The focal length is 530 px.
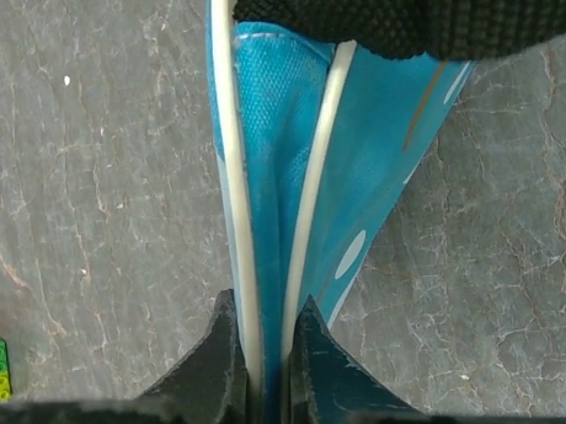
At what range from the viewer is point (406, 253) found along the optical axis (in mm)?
294

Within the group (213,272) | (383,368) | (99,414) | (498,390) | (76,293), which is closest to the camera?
(99,414)

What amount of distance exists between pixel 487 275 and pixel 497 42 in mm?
228

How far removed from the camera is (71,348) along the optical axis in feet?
1.57

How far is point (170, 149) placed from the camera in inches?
14.86

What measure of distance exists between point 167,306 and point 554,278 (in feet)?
0.87

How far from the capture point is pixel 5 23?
1.509ft

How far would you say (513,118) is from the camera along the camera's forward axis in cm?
25.6

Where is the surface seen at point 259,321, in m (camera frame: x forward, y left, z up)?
(0.101, 0.005, -0.021)

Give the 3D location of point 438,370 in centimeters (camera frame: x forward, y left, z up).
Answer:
(29.3, -8.7, -8.9)

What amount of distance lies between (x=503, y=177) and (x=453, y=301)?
0.07 meters

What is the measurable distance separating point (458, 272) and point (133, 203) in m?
0.24

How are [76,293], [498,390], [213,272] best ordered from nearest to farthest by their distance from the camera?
[498,390] < [213,272] < [76,293]

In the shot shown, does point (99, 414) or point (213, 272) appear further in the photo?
point (213, 272)

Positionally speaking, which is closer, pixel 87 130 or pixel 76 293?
pixel 87 130

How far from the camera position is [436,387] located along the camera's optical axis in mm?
295

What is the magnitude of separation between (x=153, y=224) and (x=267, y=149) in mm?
328

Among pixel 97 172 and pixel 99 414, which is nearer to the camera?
pixel 99 414

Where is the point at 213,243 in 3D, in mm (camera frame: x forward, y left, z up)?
(368, 48, -22)

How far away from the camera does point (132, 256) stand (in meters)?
0.41

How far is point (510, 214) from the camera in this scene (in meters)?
0.26

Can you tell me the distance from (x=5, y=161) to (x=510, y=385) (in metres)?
0.45

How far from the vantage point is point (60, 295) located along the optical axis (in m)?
0.47
